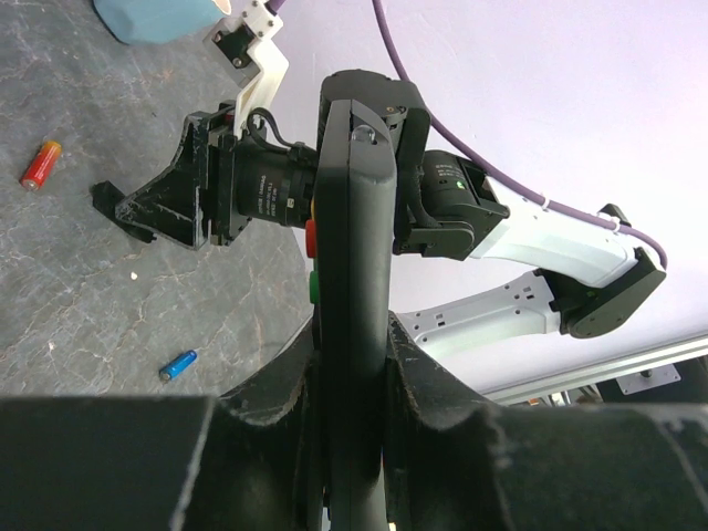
need distance the small blue cylinder at (x=177, y=365) to the spot at pixel (x=264, y=215)
Answer: 14.5cm
What's the as-the-crow-flies distance from the spot at pixel (x=521, y=259) to the remote control at (x=353, y=277)?
Answer: 33.9cm
Find the distance between the small blue cylinder at (x=177, y=365) and the camera.
Answer: 35.3cm
